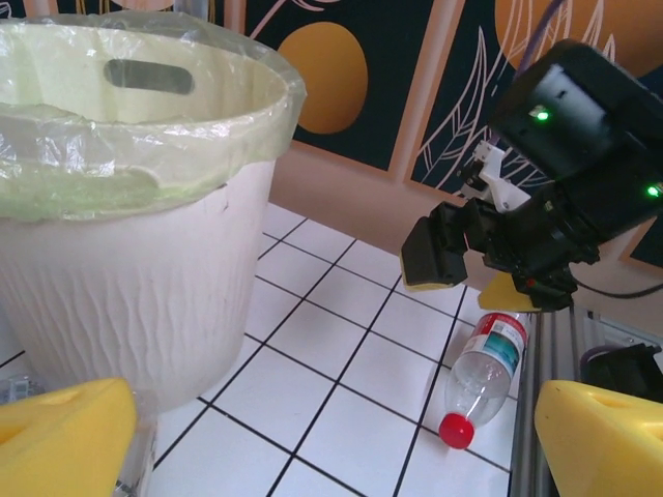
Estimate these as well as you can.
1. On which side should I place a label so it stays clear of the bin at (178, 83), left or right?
right
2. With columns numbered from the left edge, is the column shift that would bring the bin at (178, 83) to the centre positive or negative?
positive
